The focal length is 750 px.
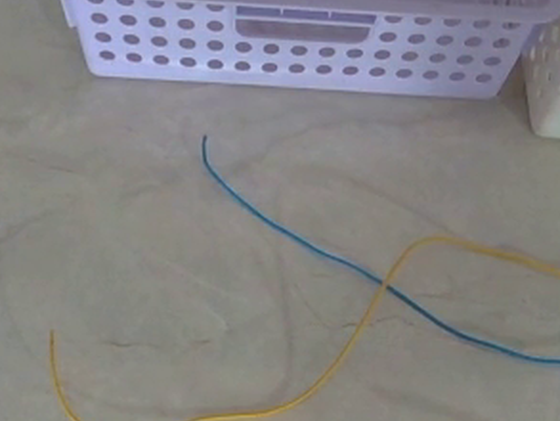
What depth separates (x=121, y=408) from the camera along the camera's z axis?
338 mm

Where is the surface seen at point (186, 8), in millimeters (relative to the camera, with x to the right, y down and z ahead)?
(-45, -97, 361)

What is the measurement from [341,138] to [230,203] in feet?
0.244

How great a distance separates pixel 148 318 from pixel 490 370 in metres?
0.165

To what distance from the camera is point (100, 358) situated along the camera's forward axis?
34.8cm

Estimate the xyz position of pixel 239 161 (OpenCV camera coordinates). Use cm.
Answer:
(-2.2, -2.6, 40.7)

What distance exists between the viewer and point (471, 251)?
389 mm

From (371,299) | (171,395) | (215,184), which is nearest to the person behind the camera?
(171,395)

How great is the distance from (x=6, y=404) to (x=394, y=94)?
0.860ft

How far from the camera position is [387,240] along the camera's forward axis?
0.389 meters

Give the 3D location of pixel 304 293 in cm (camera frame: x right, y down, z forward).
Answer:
(1.2, 4.1, 37.1)

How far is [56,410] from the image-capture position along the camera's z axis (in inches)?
13.21

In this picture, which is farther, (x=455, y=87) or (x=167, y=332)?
(x=455, y=87)

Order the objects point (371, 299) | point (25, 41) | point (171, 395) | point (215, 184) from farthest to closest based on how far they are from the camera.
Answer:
1. point (25, 41)
2. point (215, 184)
3. point (371, 299)
4. point (171, 395)

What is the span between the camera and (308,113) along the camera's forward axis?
426mm

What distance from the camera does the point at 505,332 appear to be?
36.8 cm

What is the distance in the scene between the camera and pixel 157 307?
0.363 m

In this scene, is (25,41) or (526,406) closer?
(526,406)

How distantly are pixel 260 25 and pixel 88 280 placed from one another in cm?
15.3

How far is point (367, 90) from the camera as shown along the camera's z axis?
43.1 cm

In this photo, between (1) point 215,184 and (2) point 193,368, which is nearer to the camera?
(2) point 193,368

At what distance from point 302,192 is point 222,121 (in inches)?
2.47

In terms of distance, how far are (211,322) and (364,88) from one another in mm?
162
